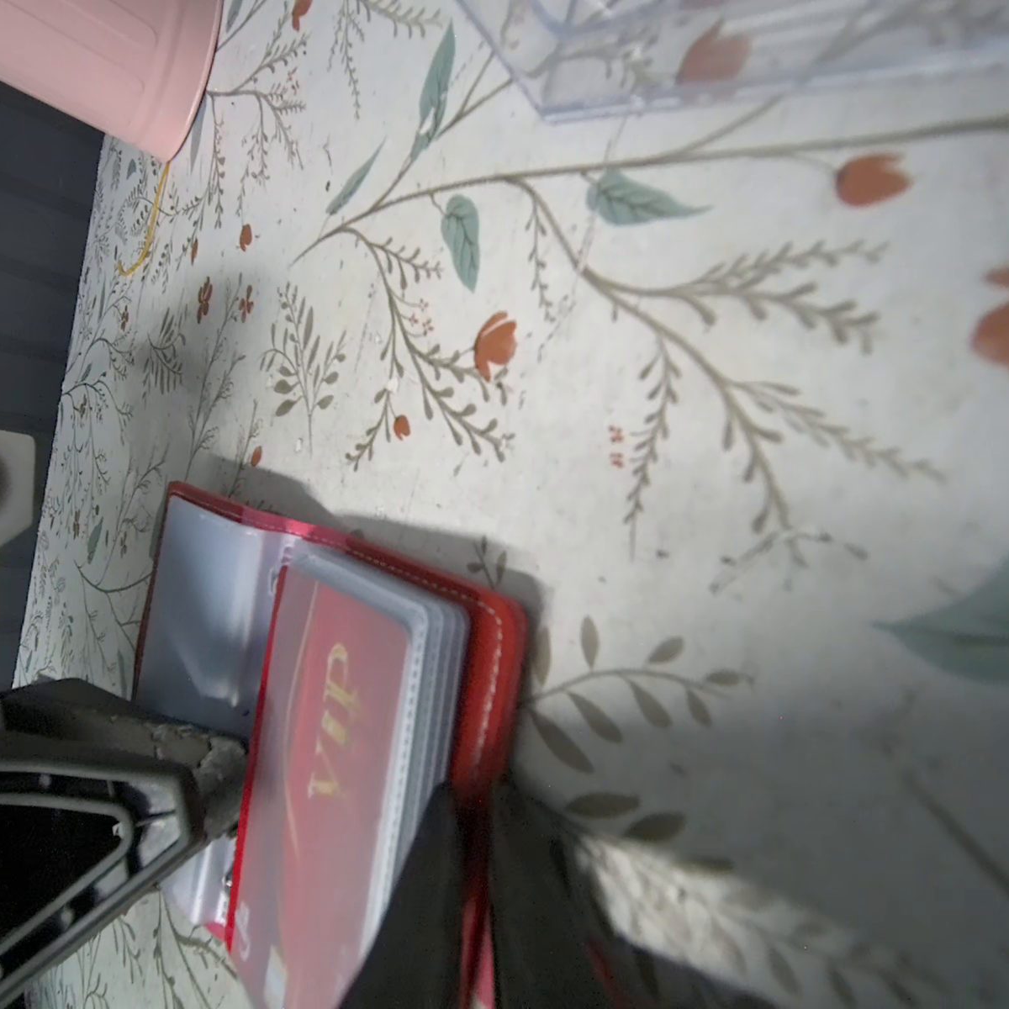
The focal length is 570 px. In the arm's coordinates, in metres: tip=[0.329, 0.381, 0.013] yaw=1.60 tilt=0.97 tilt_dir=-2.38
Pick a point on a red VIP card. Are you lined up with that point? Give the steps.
Red VIP card: at (320, 817)
Where the gripper would land, going straight down: (487, 818)
Offset right in the image ≈ -0.027 m
Offset up in the image ≈ -0.003 m
Image right, in the arm's axes = (cos(yaw), sin(yaw)) = (cos(1.60), sin(1.60)) = (-0.029, 1.000)
Image up, in the arm's axes = (-sin(yaw), cos(yaw)) = (-1.000, -0.029)
Move = offset right × image right + offset up × image up = -0.027 × (-0.029, 1.000) + (-0.003) × (-1.000, -0.029) = (0.004, -0.027) m
Goal = tip + move = (0.329, 0.381) + (0.004, -0.027) = (0.333, 0.354) m
Distance to move = √(0.004² + (-0.027)²) = 0.027 m
Lined up (within 0.02 m)? 0.027 ≥ 0.02, so no
